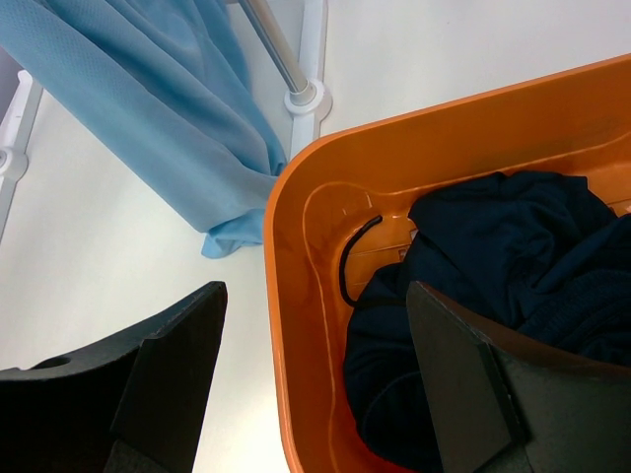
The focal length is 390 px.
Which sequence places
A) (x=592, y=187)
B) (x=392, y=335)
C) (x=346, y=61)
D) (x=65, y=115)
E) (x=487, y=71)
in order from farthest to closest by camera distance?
(x=65, y=115), (x=346, y=61), (x=487, y=71), (x=592, y=187), (x=392, y=335)

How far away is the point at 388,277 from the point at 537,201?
0.139m

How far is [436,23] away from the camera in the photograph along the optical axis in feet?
1.657

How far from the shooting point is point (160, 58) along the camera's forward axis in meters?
0.271

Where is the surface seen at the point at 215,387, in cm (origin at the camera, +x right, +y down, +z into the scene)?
(-11.6, 16.4, 42.8)

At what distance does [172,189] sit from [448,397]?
11.33 inches

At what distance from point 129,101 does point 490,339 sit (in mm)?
241

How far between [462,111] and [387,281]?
15.6cm

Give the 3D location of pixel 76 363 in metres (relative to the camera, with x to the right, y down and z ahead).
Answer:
(-0.046, 0.023, 0.073)

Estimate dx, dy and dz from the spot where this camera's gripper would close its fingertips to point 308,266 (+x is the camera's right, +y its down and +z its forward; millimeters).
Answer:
(-8, 3, 190)

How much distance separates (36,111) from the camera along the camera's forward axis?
0.669 meters

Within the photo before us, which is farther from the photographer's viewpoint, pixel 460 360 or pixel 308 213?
pixel 308 213

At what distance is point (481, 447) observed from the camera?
84mm

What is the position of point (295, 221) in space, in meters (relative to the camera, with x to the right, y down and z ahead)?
(-0.020, -0.016, 0.317)

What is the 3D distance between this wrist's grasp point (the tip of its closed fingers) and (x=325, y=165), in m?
0.180

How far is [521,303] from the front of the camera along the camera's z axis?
0.294 meters

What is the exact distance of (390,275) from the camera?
0.359m

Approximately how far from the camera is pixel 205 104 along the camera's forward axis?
0.313m

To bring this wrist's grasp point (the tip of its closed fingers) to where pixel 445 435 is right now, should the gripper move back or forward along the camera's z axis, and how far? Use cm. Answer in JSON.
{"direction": "back", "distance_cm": 4.0}

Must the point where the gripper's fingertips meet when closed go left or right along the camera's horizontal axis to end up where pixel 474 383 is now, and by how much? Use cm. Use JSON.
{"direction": "right", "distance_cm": 3.7}

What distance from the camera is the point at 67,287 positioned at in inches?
20.83

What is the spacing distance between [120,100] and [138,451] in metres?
0.217

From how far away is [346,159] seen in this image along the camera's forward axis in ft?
1.032

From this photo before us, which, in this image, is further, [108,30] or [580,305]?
[580,305]

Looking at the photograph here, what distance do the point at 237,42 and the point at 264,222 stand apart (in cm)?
36.0

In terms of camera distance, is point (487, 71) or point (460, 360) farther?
point (487, 71)

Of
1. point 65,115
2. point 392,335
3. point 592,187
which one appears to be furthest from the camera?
point 65,115
